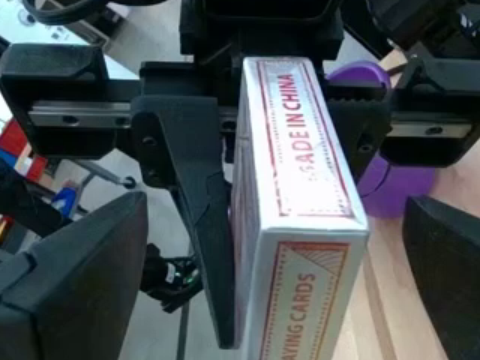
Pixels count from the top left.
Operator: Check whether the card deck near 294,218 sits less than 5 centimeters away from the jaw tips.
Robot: yep
